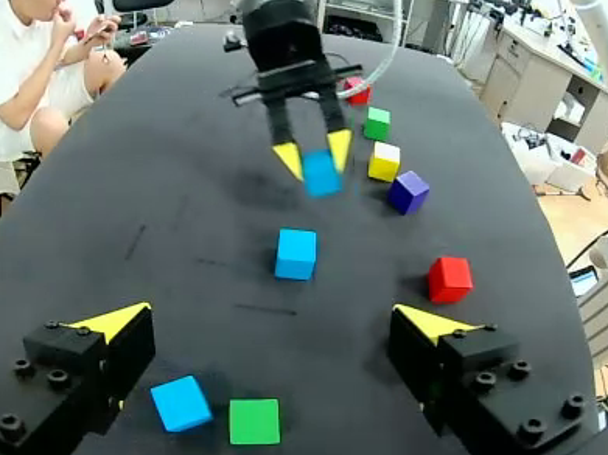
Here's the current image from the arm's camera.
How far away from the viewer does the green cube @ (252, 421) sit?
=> 17.6 cm
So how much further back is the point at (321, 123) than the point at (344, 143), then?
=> 13.1 cm
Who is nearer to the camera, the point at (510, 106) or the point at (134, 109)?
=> the point at (134, 109)
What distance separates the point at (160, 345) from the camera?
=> 22.3 cm
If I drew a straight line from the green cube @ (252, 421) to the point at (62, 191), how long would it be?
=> 30.9 cm
